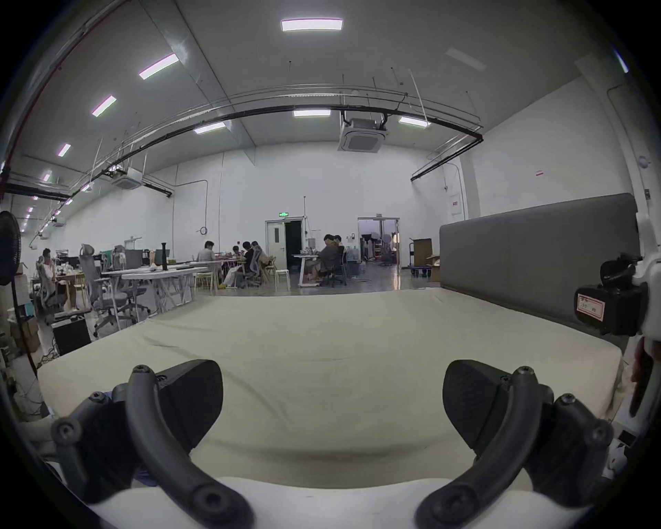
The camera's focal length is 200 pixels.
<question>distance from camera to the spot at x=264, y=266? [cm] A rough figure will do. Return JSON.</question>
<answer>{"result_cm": 558}</answer>
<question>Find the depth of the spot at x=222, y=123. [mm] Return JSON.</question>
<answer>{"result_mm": 4493}</answer>
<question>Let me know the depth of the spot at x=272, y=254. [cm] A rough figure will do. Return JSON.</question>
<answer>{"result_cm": 716}</answer>
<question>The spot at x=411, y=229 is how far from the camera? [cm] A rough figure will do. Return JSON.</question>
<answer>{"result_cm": 743}</answer>
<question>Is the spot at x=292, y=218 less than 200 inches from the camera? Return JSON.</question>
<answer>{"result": false}</answer>
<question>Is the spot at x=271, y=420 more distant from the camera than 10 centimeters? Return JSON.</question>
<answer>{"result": true}</answer>
